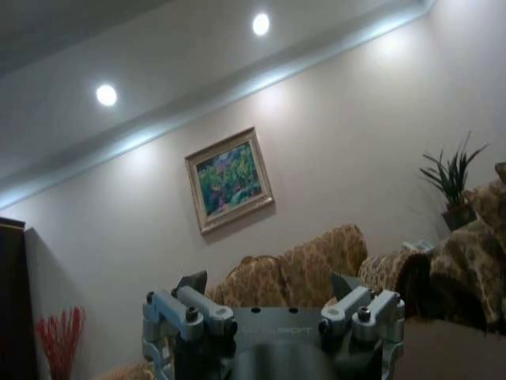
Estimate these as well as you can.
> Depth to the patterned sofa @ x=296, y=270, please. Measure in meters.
Looks like 2.257 m.
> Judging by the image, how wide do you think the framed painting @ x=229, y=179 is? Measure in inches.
Roughly 32.2 in.
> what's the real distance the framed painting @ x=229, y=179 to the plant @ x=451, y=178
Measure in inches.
Just about 84.9 in.
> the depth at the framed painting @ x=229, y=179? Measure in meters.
2.784 m.
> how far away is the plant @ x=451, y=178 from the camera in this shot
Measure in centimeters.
Its depth is about 238.9 cm.
